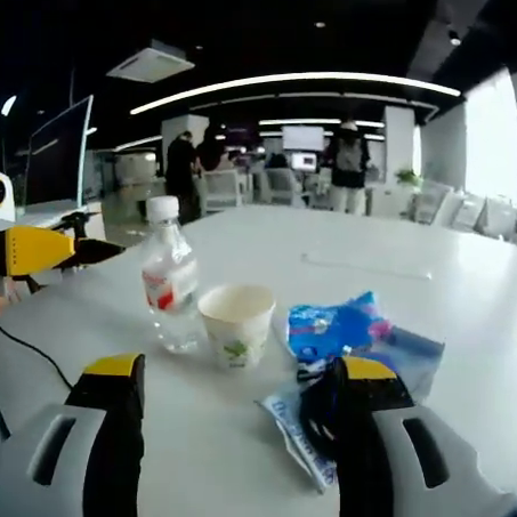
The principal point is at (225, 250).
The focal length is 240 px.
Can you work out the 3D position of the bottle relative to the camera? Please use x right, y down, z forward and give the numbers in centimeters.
(-6.3, 0.7, 22.7)
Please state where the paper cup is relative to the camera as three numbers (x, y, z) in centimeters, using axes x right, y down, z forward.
(0.1, 6.4, 25.9)
